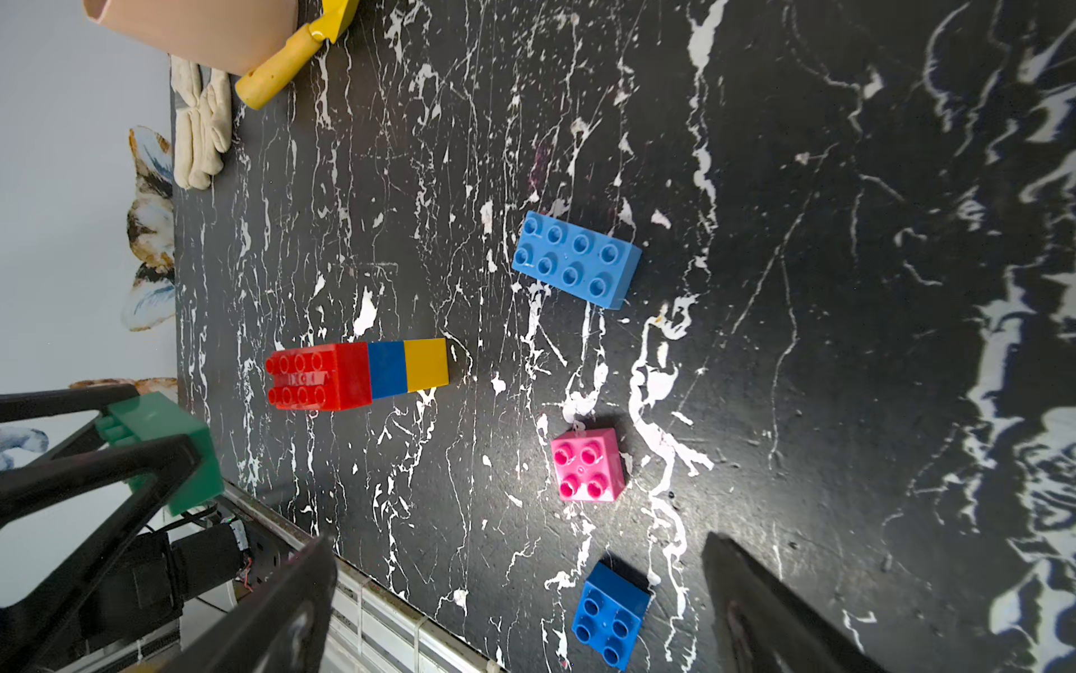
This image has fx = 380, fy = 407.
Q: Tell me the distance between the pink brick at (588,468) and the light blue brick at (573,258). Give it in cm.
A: 10.3 cm
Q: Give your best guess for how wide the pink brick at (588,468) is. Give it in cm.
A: 3.5 cm
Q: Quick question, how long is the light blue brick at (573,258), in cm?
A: 6.6 cm
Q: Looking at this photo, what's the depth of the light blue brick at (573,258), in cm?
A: 19.7 cm
